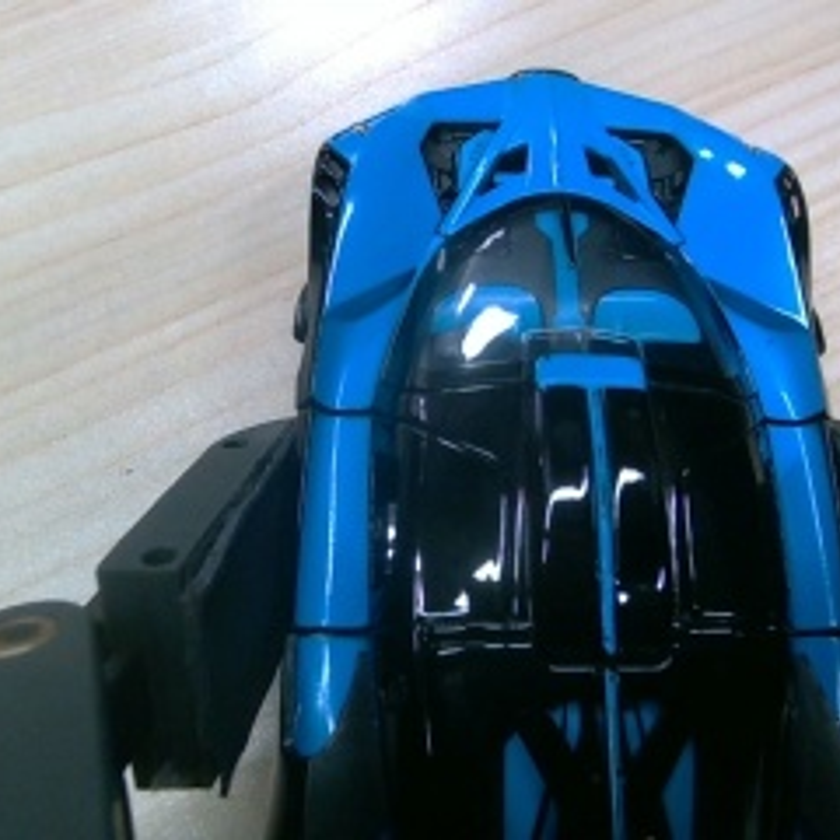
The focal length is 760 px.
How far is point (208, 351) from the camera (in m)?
0.118
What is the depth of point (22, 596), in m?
0.103
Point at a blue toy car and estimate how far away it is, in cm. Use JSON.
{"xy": [575, 673], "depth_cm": 7.4}
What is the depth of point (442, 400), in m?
0.083
